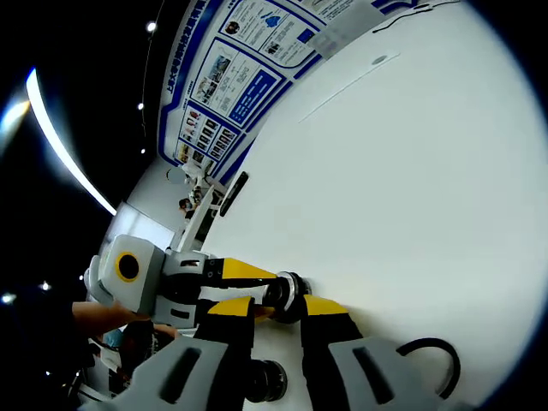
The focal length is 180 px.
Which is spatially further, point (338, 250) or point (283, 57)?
point (283, 57)

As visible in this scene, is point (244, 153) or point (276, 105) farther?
point (244, 153)

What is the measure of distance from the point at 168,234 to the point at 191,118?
2.582m

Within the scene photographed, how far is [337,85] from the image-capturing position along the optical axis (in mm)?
325

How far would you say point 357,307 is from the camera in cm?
9.4

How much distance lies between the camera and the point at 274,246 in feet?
0.707

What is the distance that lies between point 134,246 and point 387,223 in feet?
0.668

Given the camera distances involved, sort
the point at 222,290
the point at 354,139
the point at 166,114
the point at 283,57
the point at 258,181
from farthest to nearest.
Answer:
1. the point at 166,114
2. the point at 283,57
3. the point at 258,181
4. the point at 222,290
5. the point at 354,139

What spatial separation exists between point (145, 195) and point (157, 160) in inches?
37.86

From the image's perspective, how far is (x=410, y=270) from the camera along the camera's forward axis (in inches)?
3.09

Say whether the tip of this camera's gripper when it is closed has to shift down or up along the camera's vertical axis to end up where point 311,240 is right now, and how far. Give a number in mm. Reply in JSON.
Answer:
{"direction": "up", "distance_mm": 36}

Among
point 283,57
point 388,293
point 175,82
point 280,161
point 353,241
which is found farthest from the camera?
point 175,82

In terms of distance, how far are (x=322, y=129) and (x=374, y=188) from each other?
0.183 m

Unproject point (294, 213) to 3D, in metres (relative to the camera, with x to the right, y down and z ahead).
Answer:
(0.021, 0.002, 0.216)

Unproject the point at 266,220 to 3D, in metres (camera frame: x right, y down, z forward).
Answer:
(-0.016, 0.012, 0.272)

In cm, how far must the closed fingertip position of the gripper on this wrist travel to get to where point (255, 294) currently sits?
8.0

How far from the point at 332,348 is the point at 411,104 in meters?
0.215

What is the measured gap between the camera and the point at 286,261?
18.2 cm

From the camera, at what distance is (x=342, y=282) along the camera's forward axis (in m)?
0.115

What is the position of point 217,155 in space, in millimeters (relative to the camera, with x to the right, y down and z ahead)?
(-1119, -1068, 3172)

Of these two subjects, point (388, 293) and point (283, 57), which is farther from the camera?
point (283, 57)

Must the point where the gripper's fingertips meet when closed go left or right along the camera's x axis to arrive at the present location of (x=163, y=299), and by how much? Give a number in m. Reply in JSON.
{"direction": "left", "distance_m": 0.110}

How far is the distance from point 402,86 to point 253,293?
31.6 cm

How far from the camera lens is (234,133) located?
264.2 cm

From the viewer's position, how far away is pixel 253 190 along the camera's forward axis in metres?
0.419

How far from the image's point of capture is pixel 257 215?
31.6 centimetres

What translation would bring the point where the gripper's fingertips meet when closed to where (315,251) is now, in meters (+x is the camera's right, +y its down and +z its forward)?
(0.029, -0.027, 0.029)
